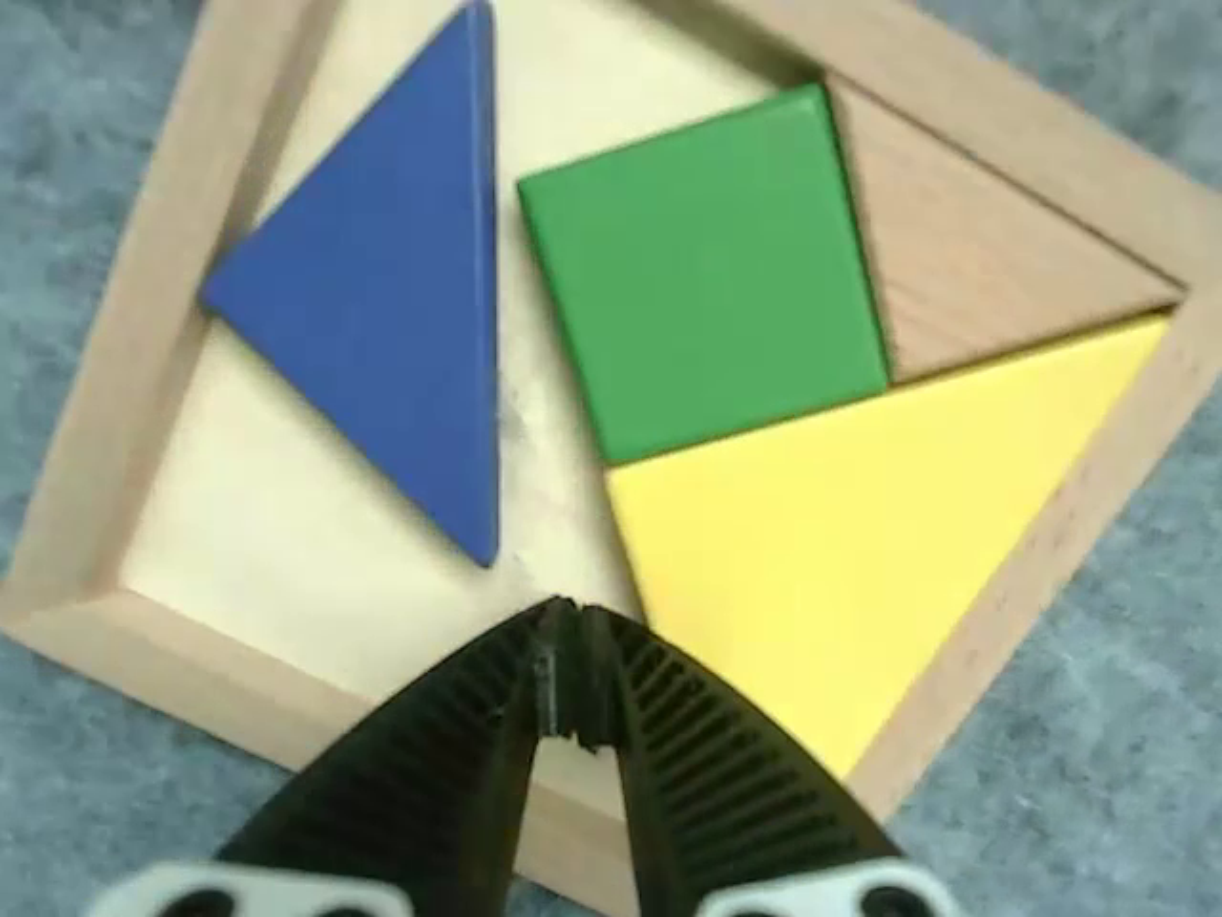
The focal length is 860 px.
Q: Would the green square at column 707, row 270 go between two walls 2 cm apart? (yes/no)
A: no
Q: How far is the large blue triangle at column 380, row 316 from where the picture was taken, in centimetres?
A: 10.3
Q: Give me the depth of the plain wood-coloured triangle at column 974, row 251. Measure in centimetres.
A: 9.9
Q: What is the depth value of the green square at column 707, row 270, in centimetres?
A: 9.9
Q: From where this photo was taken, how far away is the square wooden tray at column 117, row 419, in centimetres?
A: 10.8
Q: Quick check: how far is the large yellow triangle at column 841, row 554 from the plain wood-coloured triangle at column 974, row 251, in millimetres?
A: 39
